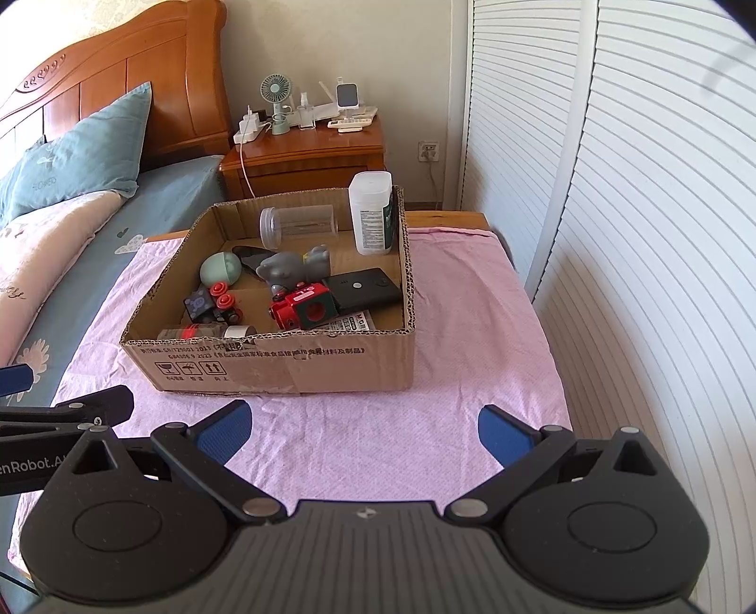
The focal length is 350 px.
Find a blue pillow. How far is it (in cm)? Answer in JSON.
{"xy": [98, 154], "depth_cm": 75.3}
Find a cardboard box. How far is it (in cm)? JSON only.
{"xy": [274, 361], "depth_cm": 26.3}
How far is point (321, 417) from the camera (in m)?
0.288
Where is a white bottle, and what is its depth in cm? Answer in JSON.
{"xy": [371, 186], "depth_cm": 36.3}
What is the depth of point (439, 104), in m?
1.121
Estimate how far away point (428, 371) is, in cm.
31.3
